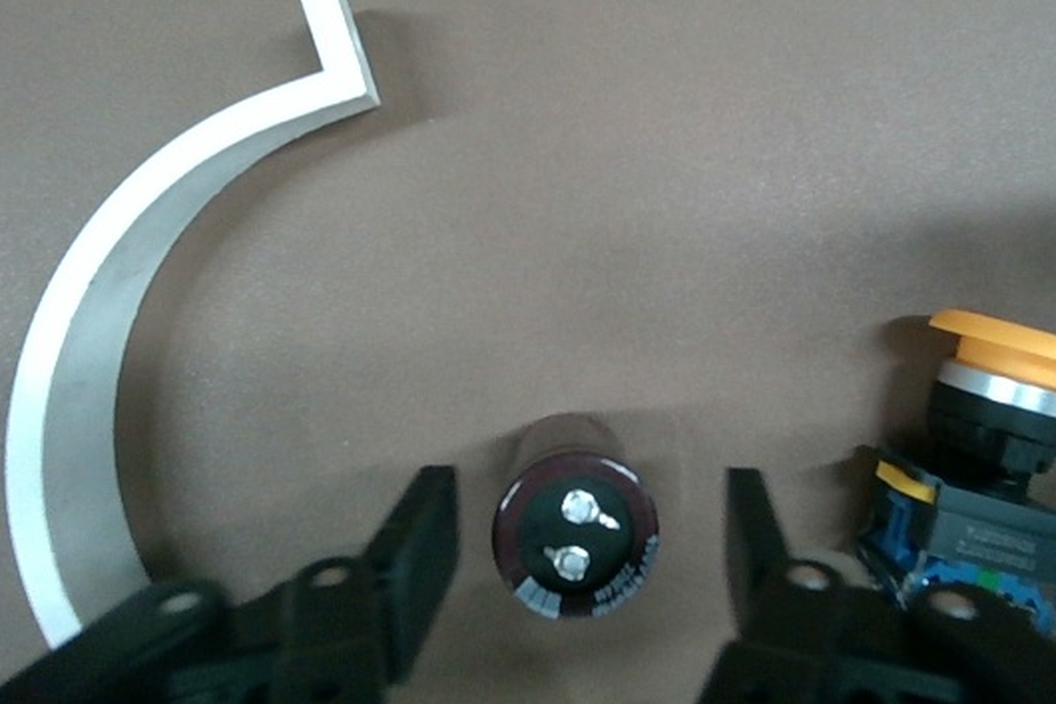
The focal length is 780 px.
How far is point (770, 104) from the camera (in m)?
0.19
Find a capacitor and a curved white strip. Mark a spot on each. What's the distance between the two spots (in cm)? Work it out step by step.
Capacitor: at (576, 517), depth ≈ 13.5 cm
Curved white strip: at (70, 537), depth ≈ 15.1 cm
Difference across the image ≈ 10.1 cm
Depth difference = 15.1 − 13.5 = 1.6 cm
Straight-line distance = √(difference across the image² + depth difference²) = √(10.1² + 1.6²) = 10.2 cm
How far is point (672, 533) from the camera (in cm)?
18.4
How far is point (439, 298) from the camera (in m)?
0.18
